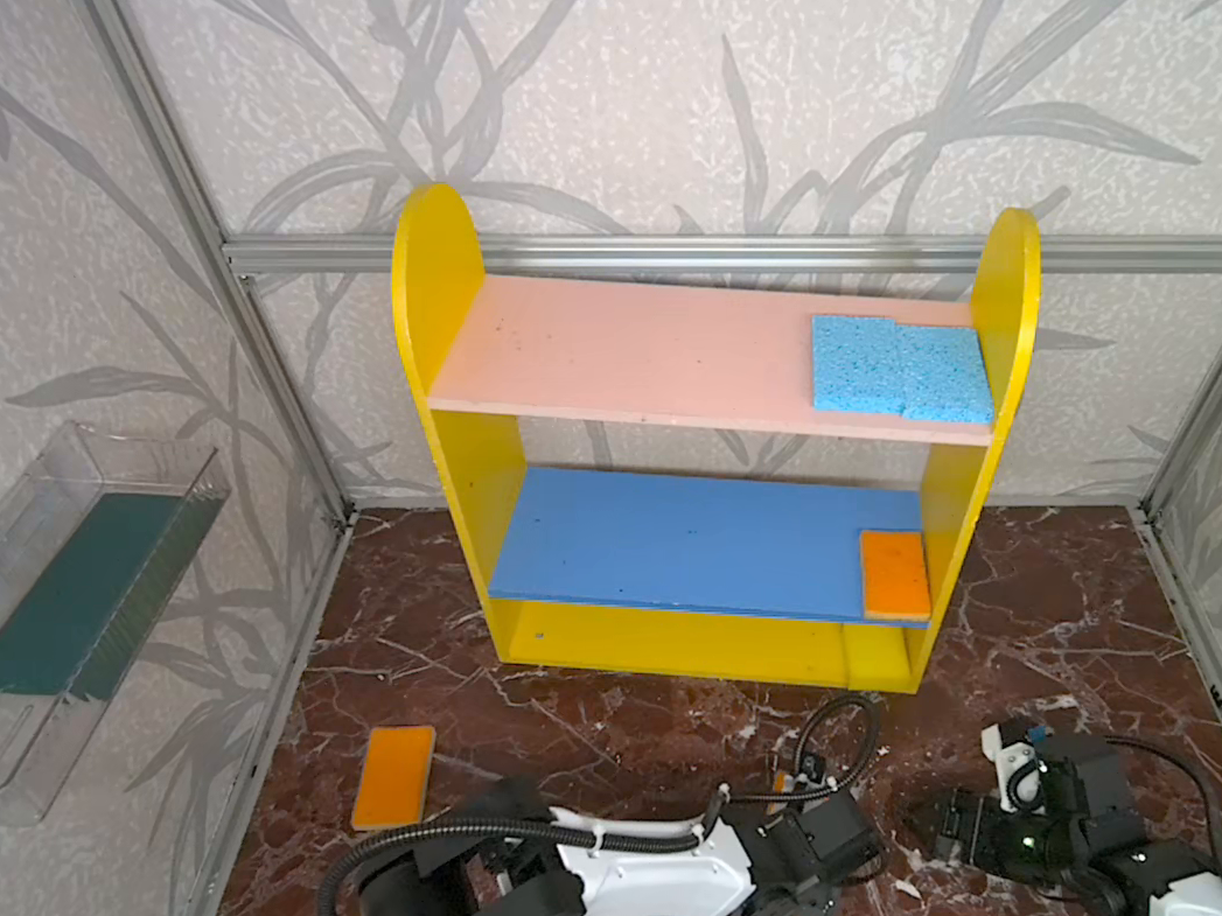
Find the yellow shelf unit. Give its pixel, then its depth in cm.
(777, 484), 123.6 cm
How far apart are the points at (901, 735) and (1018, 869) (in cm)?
26.0
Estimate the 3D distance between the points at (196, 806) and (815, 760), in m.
0.684
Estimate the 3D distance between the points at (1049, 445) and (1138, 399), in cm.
12.4
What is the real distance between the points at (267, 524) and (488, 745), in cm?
41.9
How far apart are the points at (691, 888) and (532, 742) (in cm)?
46.6
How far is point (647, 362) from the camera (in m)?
0.792
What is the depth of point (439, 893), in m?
0.494
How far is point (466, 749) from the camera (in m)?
0.993
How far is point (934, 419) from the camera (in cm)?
73.3
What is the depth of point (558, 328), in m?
0.803
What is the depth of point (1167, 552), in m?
1.248
